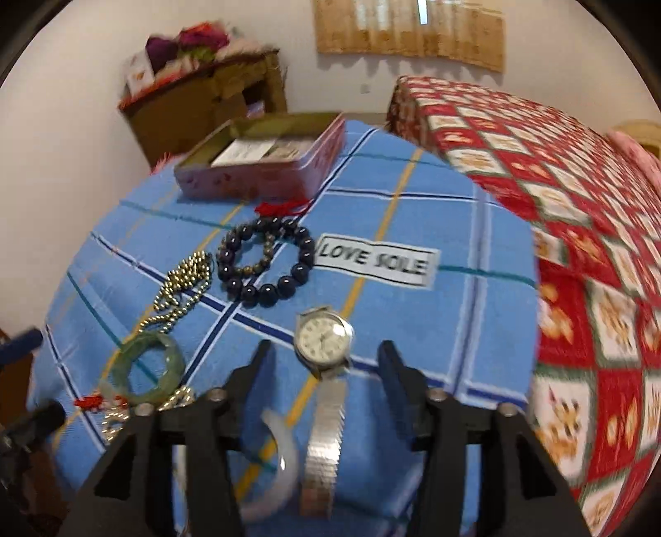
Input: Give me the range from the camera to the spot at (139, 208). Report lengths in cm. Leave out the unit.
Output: 30.7
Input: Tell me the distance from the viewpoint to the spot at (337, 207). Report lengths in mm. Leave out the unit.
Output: 231
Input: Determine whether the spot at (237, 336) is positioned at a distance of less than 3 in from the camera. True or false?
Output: False.
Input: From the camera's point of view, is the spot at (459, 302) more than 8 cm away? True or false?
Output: True.
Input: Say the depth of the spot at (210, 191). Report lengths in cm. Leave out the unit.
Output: 27.5
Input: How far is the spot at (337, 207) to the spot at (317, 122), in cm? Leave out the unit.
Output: 17.5
